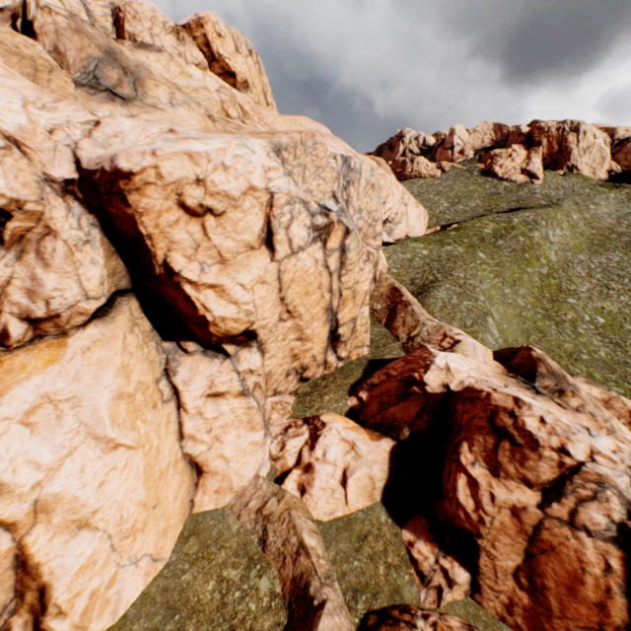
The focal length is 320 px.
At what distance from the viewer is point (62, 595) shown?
10.2 meters

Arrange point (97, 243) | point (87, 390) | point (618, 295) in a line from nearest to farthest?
point (87, 390) < point (97, 243) < point (618, 295)

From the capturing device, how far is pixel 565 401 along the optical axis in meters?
21.1

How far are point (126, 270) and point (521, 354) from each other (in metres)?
27.9

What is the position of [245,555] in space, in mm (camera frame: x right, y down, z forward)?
(-2890, 9981, 13117)

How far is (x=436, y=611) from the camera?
12.3 meters

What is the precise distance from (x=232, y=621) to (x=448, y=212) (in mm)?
65081

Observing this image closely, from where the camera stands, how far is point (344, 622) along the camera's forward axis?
11.3 metres

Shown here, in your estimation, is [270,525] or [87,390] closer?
[87,390]

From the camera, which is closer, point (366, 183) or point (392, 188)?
point (366, 183)

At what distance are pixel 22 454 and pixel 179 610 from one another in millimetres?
7735

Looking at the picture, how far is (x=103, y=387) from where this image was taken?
495 inches

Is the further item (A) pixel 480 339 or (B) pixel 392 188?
(B) pixel 392 188

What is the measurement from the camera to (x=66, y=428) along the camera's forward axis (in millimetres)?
11156

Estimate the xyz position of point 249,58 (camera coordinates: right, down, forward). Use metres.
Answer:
(-7.49, -29.36, 36.06)

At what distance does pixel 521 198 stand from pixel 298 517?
7261 cm

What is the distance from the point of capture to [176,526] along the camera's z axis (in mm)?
13461

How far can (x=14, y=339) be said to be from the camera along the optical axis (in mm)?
11953

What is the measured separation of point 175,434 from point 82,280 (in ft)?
25.6

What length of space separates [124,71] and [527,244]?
157ft

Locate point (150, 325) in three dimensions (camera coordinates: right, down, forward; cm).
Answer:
(-815, 51, 1557)

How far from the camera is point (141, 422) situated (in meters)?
13.3

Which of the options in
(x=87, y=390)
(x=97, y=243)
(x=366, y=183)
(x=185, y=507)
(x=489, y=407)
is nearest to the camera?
(x=87, y=390)
